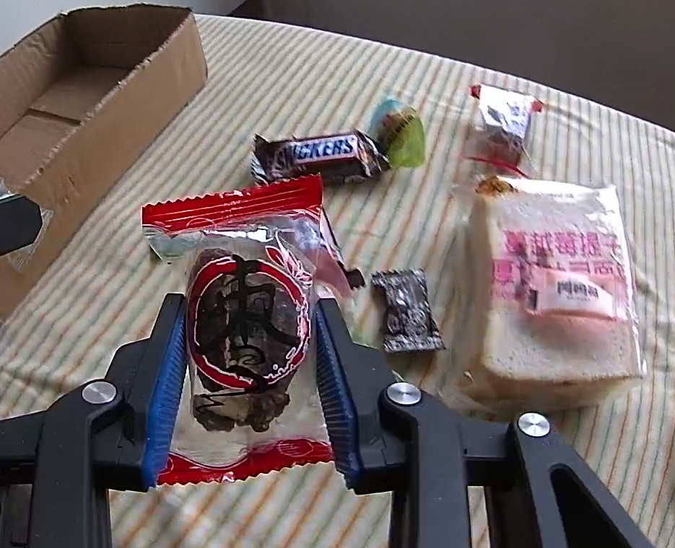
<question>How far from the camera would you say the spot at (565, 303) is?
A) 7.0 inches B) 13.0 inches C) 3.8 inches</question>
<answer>A)</answer>
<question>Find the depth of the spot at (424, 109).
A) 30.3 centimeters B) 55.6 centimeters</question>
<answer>A)</answer>
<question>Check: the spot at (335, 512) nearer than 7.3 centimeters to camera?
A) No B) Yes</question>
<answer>A)</answer>
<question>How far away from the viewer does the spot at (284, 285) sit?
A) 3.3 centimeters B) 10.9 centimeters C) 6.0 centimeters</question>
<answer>B)</answer>
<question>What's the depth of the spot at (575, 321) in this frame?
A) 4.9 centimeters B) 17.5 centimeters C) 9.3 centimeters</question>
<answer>B)</answer>
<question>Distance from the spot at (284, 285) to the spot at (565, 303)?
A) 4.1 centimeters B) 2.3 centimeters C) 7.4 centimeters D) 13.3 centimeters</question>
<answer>D)</answer>
